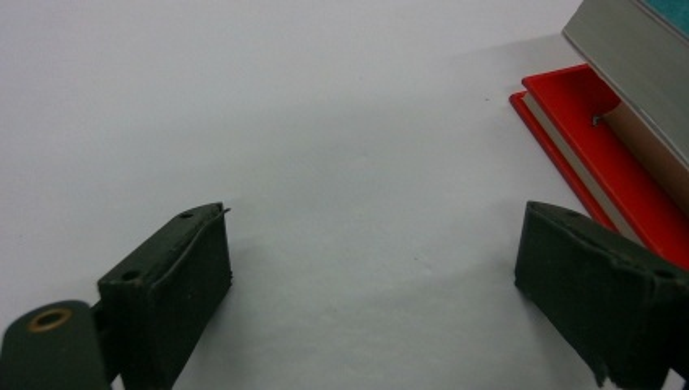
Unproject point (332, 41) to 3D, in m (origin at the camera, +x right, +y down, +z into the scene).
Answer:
(-0.005, -0.064, 0.146)

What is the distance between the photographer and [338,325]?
0.308 ft

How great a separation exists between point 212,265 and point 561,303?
0.075m

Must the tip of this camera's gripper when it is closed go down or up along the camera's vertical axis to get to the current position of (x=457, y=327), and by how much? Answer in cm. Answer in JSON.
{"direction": "down", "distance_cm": 2.8}

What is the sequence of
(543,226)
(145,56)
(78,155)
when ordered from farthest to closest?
(145,56), (78,155), (543,226)

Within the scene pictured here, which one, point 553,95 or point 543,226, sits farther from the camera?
point 553,95

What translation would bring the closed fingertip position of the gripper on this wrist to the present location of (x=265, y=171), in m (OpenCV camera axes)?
(-0.036, -0.015, 0.003)

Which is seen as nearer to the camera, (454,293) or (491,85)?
(454,293)

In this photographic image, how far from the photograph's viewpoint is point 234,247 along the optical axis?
0.104m

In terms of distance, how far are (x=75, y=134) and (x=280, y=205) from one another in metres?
0.081

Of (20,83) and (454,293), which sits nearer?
(454,293)

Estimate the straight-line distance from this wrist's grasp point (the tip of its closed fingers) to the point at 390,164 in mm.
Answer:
19

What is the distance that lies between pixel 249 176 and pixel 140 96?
58 mm

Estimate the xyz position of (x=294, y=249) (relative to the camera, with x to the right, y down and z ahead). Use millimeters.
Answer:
(-15, 16, 104)

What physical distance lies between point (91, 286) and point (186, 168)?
4.4 centimetres

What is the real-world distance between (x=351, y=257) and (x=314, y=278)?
0.012 m

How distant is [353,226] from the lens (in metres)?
0.107

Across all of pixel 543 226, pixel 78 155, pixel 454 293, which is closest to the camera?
pixel 543 226

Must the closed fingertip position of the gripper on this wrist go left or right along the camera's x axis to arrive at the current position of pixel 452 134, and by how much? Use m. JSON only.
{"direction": "right", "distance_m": 0.028}

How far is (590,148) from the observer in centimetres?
10.6

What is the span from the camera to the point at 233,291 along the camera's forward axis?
0.098 metres

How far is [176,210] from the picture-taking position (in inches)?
4.34

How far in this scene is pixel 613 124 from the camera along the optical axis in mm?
108

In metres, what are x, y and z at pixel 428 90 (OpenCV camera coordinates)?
(0.031, -0.040, 0.133)

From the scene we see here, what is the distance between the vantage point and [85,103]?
0.429 feet

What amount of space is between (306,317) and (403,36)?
11.8 centimetres

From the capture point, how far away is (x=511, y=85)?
0.134 metres
